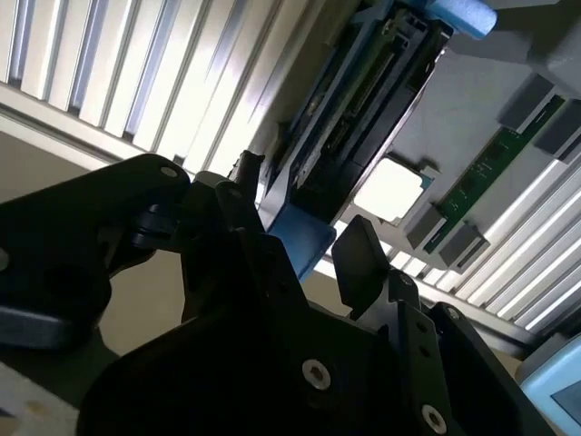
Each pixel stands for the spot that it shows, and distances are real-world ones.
| distance between the spot at pixel (113,131) and the spot at pixel (304,51) | 15.4 cm |
| the spot at pixel (550,105) / the spot at pixel (395,299) distance | 20.5 cm |
| camera-to-spot at pixel (113,131) distance | 27.1 cm |
| measured depth of the spot at pixel (304,51) | 24.0 cm |
| the spot at pixel (373,21) depth from viewpoint | 12.6 cm |
